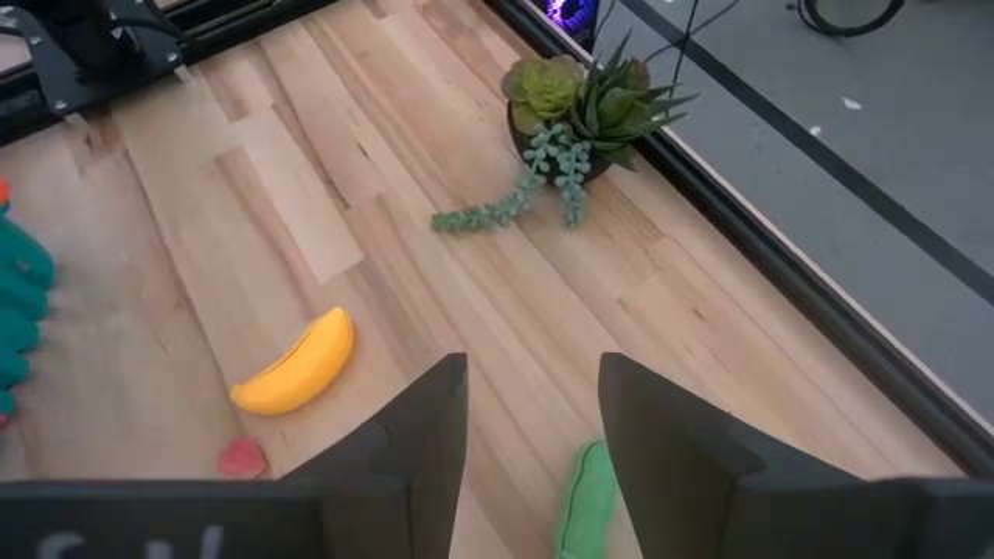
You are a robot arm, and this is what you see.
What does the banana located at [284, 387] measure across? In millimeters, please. 34 millimeters
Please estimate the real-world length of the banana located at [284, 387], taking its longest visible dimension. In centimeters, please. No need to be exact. 8 centimeters
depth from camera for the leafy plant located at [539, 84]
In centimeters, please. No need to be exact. 38 centimeters
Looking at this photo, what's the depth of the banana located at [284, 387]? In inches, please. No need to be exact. 13 inches
